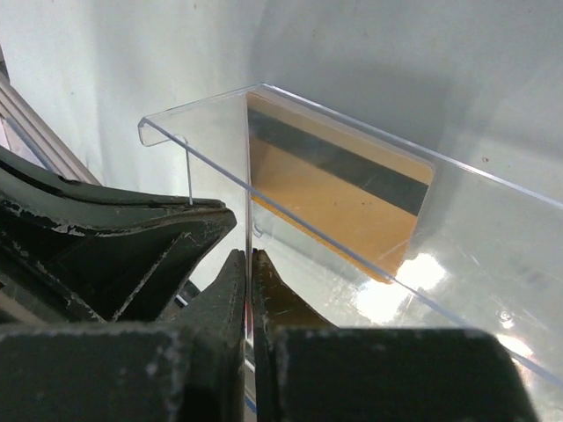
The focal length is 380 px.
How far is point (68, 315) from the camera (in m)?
0.125
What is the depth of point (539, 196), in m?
0.115
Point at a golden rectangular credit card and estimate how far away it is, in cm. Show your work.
Pixel: (345, 180)
Opposite edges: (250, 145), (416, 221)
Size in the image = sqrt((416 - 250)**2 + (221 - 145)**2) = 183 px
Physical size ~ 8.0 cm
Distance from the camera = focal length * physical size / size in the image = 380 * 8.0 / 183 = 16.6 cm
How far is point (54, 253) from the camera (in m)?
0.126
